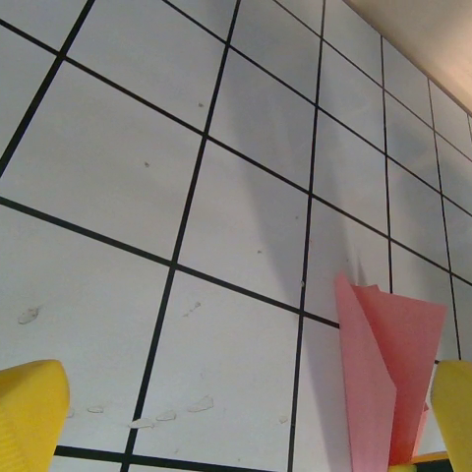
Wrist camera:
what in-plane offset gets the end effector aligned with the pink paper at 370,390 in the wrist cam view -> right by 8.4 centimeters and down by 13.6 centimeters
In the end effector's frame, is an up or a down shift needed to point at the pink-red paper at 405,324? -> down
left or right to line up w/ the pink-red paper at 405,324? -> right
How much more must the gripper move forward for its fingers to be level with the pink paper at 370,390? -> 12.0 centimeters
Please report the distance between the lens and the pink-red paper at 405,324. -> 27.6 centimeters
